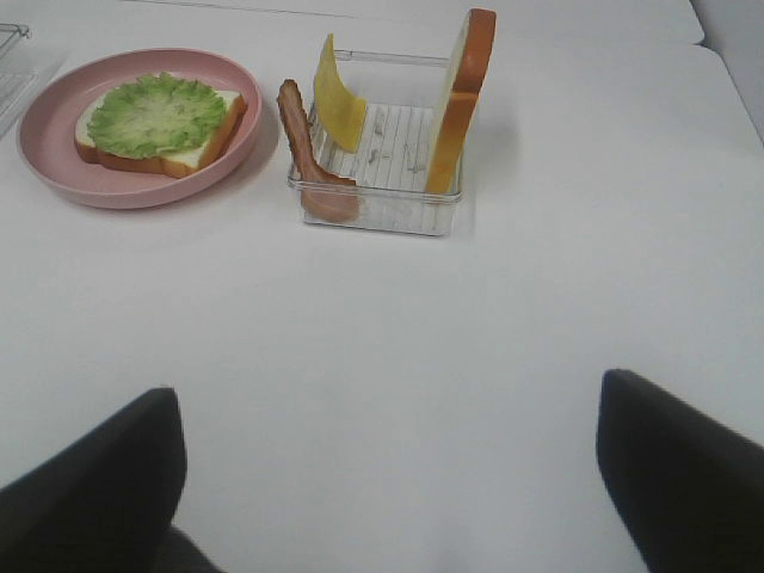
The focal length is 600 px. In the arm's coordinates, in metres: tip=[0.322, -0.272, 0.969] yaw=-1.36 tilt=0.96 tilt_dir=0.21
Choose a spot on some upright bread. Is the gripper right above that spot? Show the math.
Upright bread: pixel (460, 100)
Going straight down, the gripper lands: below the image
Error right in the image ~ 0.062 m
Error up in the image ~ 0.295 m
Image right, in the arm's axes = (cos(yaw), sin(yaw)) = (cos(-1.36), sin(-1.36)) = (0.209, -0.978)
Image up, in the arm's axes = (-sin(yaw), cos(yaw)) = (0.978, 0.209)
Move = error right * image right + error up * image up = 0.062 * (0.209, -0.978) + 0.295 * (0.978, 0.209) = (0.301, 0.001) m
New position = tip + move = (0.322, -0.272) + (0.301, 0.001) = (0.623, -0.271) m
Length of the move = sqrt(0.301**2 + 0.001**2) = 0.301 m
Lined up (within 0.02 m)? 0.301 >= 0.02, so no
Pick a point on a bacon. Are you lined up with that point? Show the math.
Bacon: pixel (305, 156)
Going straight down, the gripper lands: below the image
Error right in the image ~ -0.051 m
Error up in the image ~ 0.282 m
Image right, in the arm's axes = (cos(yaw), sin(yaw)) = (cos(-1.36), sin(-1.36)) = (0.209, -0.978)
Image up, in the arm's axes = (-sin(yaw), cos(yaw)) = (0.978, 0.209)
Move = error right * image right + error up * image up = -0.051 * (0.209, -0.978) + 0.282 * (0.978, 0.209) = (0.265, 0.109) m
New position = tip + move = (0.322, -0.272) + (0.265, 0.109) = (0.587, -0.163) m
Length of the move = sqrt(0.265**2 + 0.109**2) = 0.287 m
Lined up (within 0.02 m)? 0.287 >= 0.02, so no
